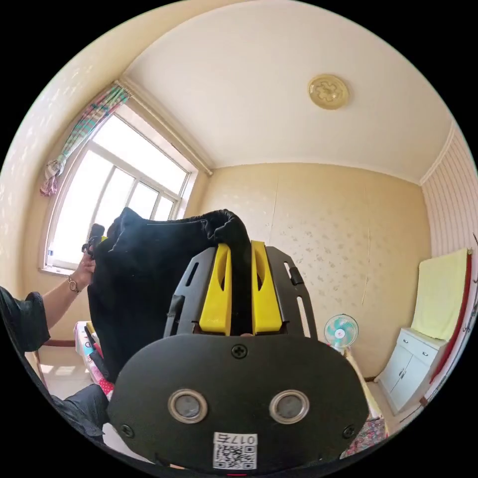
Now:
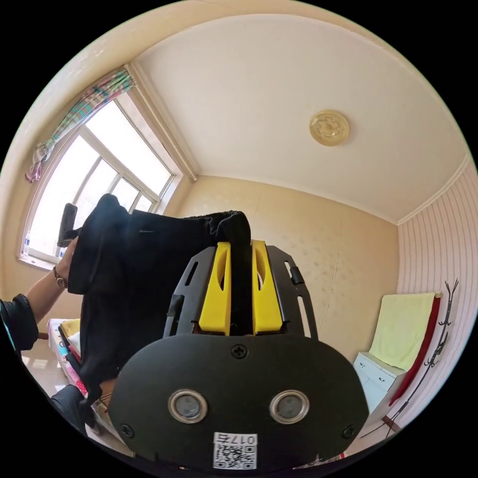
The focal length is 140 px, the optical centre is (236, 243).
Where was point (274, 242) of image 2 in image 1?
[300, 219]
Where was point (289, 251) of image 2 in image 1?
[318, 225]
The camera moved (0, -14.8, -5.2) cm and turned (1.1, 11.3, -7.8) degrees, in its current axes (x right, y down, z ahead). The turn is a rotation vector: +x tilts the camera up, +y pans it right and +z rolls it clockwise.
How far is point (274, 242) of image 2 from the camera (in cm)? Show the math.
Match in image 1: (300, 219)
Lens distortion: too large to triangulate
Depth by eye ≈ 158.6 cm
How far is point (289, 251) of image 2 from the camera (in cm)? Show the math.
Match in image 1: (318, 225)
Lens distortion: too large to triangulate
Depth by eye ≈ 153.2 cm
